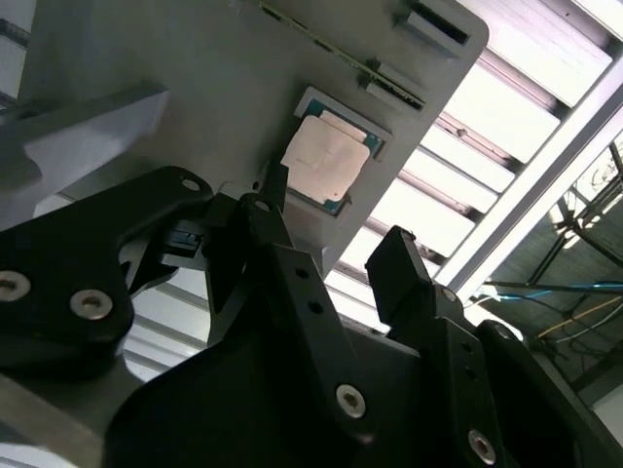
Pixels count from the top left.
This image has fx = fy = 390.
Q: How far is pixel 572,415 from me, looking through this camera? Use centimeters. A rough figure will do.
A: Roughly 9 centimeters.
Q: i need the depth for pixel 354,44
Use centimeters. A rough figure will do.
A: The camera is 21 centimeters from pixel 354,44.
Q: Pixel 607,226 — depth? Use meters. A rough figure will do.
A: Maybe 1.18 meters.
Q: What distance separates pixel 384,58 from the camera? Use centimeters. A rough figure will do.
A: The depth is 21 centimeters.
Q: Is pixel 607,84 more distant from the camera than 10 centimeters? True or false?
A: true
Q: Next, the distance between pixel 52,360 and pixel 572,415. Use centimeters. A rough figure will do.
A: It comes to 10 centimeters.
